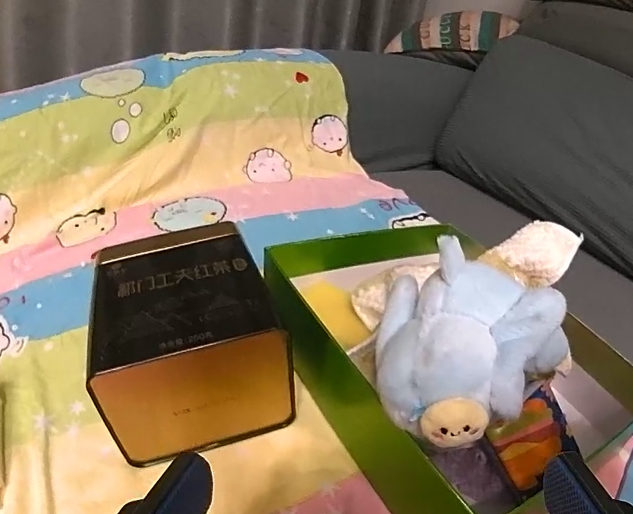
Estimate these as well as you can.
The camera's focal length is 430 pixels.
Which sits further from the lens, the spot at pixel (x=544, y=375) or the spot at pixel (x=298, y=118)?
A: the spot at pixel (x=298, y=118)
B: the spot at pixel (x=544, y=375)
Answer: A
Could you estimate how far the black-and-gold square tin near (x=187, y=345) is from the camera?
A: 36.5 centimeters
B: 22.6 centimeters
C: 8.7 centimeters
D: 14.0 centimeters
Answer: B
what is distance of the shallow green cardboard box near (x=383, y=457) to the camera
A: 36.0 centimeters
B: 8.1 centimeters
C: 21.9 centimeters
D: 13.3 centimeters
Answer: C
Camera-wise, the spot at pixel (x=270, y=316) or the spot at pixel (x=547, y=309), which is closer?
A: the spot at pixel (x=270, y=316)
B: the spot at pixel (x=547, y=309)
Answer: B
Tell me if the spot at pixel (x=237, y=408) is farther away than the pale blue plush toy near (x=453, y=338).
A: No
B: Yes
Answer: B
which one is more distant the spot at pixel (x=597, y=153) or the spot at pixel (x=469, y=368)
A: the spot at pixel (x=469, y=368)
B: the spot at pixel (x=597, y=153)
Answer: B
